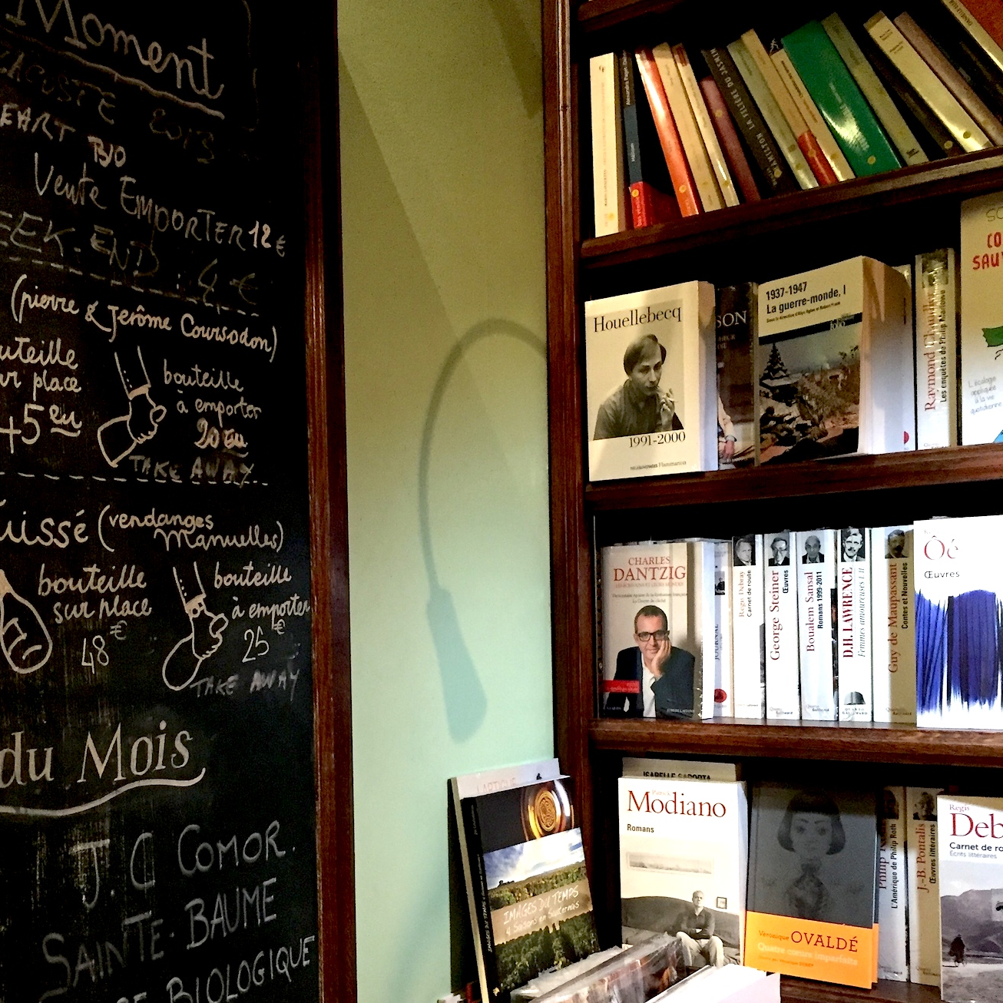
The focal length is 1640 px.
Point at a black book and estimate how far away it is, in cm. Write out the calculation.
Pixel: (749, 125)
Opposite edges: (711, 47), (783, 193)
Size in pixels = sqrt((783 - 711)**2 + (193 - 47)**2) = 163 px
True size ~ 15.3 cm
Distance from the camera = focal length * true size / size in pixels = 1640 * 15.3 / 163 = 153.9 cm
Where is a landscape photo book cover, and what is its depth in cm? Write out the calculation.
Pixel: (533, 879)
Opposite edges: (527, 786), (541, 971)
Size in pixels = sqrt((541 - 527)**2 + (971 - 786)**2) = 186 px
True size ~ 17.2 cm
Distance from the camera = focal length * true size / size in pixels = 1640 * 17.2 / 186 = 151.7 cm
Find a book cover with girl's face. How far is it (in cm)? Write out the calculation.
Pixel: (812, 884)
Opposite edges: (806, 787), (819, 978)
Size in pixels = sqrt((819 - 806)**2 + (978 - 787)**2) = 191 px
True size ~ 17.7 cm
Distance from the camera = focal length * true size / size in pixels = 1640 * 17.7 / 191 = 152.0 cm
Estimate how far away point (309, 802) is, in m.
1.30
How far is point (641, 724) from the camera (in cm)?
159.9
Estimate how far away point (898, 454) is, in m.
1.47
